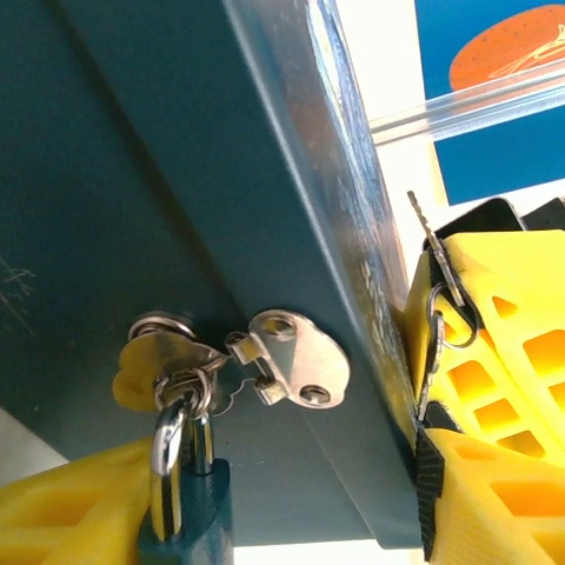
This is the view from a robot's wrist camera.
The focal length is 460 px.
Measured left/right from the fingertips, the padlock at [186, 530] sits 0.017 m left.
Seen from the camera, the padlock at [186, 530] lies at a depth of 0.070 m.
